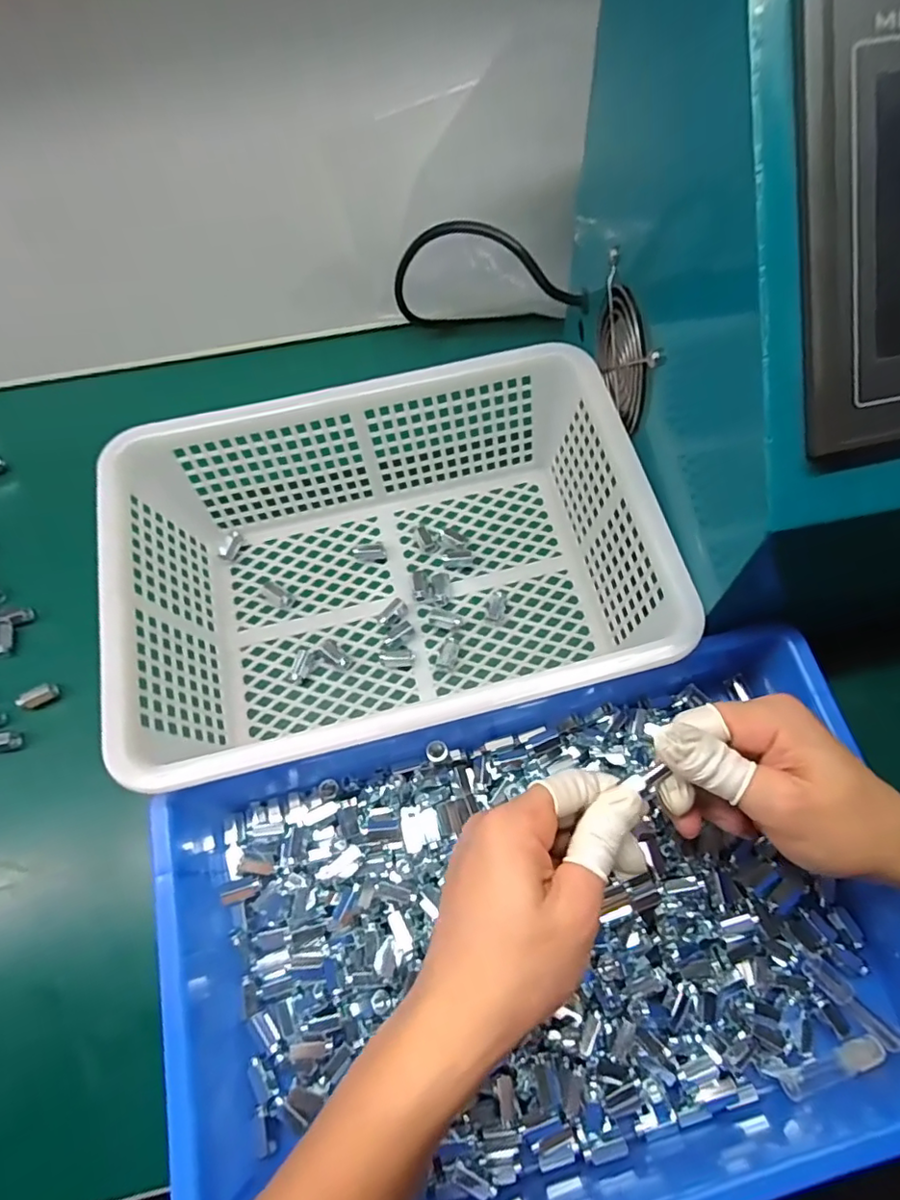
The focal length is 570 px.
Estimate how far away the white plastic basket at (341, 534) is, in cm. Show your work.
Edges: (100, 652), (662, 510)
True size ~ 37.7 cm
Apparent size = sqrt((662 - 100)**2 + (652 - 510)**2) = 580 px
Distance = focal length * true size / apparent size = 570 * 37.7 / 580 = 37.0 cm
